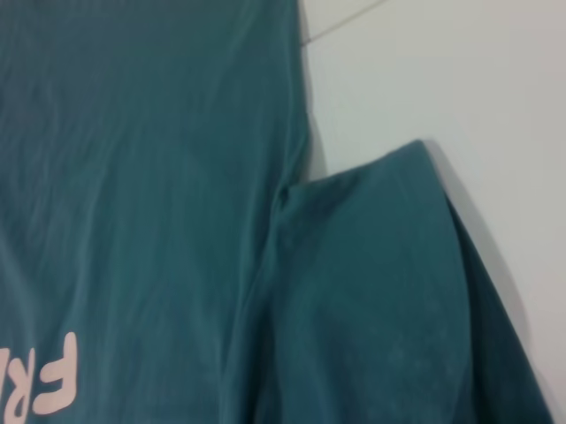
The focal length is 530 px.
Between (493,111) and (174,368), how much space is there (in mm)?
212

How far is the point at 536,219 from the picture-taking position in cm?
22.6

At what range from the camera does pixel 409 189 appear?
0.261m

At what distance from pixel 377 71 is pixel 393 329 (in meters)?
0.148

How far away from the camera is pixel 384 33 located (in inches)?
12.30

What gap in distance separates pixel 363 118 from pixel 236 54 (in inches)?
4.97

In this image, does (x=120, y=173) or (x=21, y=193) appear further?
(x=21, y=193)

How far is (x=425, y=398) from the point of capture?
22.1 cm

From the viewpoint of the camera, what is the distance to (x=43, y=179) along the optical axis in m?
0.446

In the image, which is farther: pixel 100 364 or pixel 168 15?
pixel 168 15

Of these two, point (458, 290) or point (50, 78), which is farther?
point (50, 78)

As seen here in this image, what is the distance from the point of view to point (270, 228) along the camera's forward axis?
289 millimetres

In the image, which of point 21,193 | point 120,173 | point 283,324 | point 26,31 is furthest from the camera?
point 26,31

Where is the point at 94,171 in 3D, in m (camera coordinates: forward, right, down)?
(0.411, -0.148, -0.032)

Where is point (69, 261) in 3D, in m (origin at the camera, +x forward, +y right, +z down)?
(0.384, -0.156, 0.034)

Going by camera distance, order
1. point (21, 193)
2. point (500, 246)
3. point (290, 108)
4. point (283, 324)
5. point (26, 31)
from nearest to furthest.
point (500, 246) < point (283, 324) < point (290, 108) < point (21, 193) < point (26, 31)

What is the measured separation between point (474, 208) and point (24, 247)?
34.1 cm

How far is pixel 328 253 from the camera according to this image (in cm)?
27.0

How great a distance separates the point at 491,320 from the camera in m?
0.220

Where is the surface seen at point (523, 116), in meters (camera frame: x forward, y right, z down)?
(0.248, 0.107, -0.045)

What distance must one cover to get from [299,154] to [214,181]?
0.209 feet

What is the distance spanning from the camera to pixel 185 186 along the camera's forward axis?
349 millimetres

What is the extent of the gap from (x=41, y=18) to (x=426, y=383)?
0.554 metres
